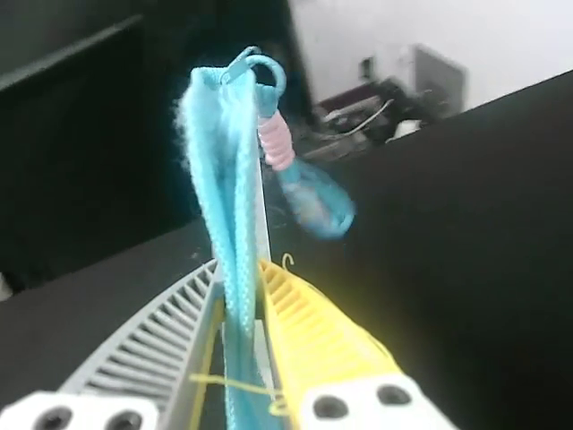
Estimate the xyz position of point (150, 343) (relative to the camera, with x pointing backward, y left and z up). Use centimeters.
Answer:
(-9.2, 3.1, -2.9)

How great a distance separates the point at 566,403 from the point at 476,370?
0.190 ft

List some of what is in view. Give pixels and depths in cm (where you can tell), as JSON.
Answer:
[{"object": "light blue pouch", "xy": [225, 179]}, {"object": "black desk", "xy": [466, 270], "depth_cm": 37.6}, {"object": "blue ring", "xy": [270, 73]}, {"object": "pink wrap", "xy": [276, 144]}]

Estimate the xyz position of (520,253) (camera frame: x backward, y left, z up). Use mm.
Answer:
(-364, -209, -32)

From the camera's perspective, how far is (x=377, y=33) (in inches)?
61.22

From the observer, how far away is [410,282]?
1.281 ft

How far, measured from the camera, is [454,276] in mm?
375

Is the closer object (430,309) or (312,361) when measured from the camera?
(312,361)

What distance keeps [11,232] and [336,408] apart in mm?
727

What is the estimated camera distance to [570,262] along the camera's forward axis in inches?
13.25

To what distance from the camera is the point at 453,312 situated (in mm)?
348

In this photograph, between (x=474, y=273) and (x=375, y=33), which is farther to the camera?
(x=375, y=33)

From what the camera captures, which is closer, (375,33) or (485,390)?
(485,390)

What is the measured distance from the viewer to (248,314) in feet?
0.387

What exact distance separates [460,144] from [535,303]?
0.249 meters

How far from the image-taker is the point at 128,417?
0.071 metres

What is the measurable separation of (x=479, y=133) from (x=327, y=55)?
129.6 centimetres

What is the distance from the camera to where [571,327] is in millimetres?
295
